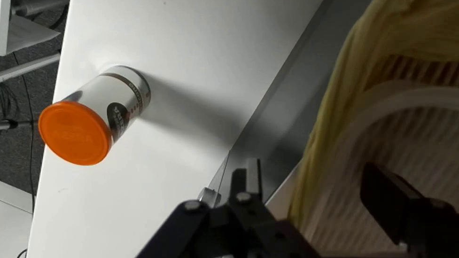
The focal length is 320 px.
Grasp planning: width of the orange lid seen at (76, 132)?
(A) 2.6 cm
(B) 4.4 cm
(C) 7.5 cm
(C) 7.5 cm
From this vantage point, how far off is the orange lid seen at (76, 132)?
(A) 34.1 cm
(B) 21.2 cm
(A) 34.1 cm
